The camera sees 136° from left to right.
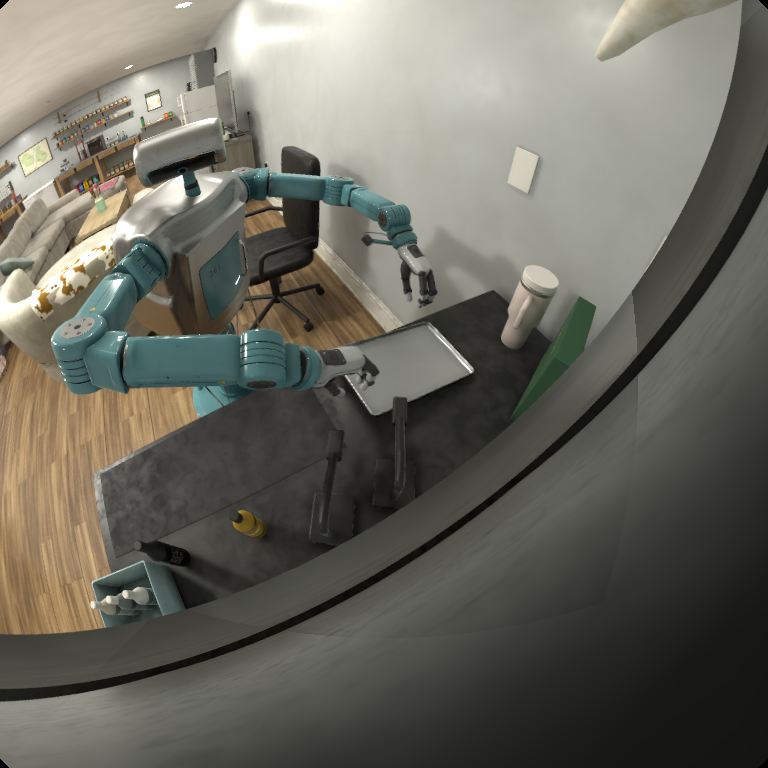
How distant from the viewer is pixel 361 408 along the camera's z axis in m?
0.719

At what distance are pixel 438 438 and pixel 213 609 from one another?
69.0 centimetres

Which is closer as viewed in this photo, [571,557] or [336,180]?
[571,557]

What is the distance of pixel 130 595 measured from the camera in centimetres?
33.2

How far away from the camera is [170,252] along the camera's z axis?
56.6 cm

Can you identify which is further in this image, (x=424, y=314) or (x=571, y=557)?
(x=424, y=314)

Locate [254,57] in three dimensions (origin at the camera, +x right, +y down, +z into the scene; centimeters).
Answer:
(-116.9, -294.8, 167.1)

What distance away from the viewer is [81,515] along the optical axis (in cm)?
108.9

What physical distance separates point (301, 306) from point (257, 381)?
1.722 metres

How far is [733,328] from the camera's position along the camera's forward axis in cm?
9.3

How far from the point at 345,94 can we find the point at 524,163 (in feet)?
3.545

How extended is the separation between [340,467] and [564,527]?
559 millimetres

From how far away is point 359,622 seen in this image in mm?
236

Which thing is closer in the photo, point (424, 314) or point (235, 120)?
point (424, 314)

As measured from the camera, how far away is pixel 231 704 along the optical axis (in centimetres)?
9.4

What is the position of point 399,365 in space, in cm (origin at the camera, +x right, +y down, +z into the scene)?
(3.6, -4.3, 75.8)

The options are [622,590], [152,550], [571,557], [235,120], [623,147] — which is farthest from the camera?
[235,120]

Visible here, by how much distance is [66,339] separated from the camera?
274 mm

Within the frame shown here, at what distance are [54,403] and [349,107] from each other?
2641mm

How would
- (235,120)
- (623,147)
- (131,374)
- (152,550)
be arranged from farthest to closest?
(235,120) → (623,147) → (152,550) → (131,374)

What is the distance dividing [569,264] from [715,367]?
800mm

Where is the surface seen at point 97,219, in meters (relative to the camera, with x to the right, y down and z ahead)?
(-3.024, -1.737, 2.136)

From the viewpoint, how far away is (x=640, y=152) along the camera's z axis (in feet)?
1.331
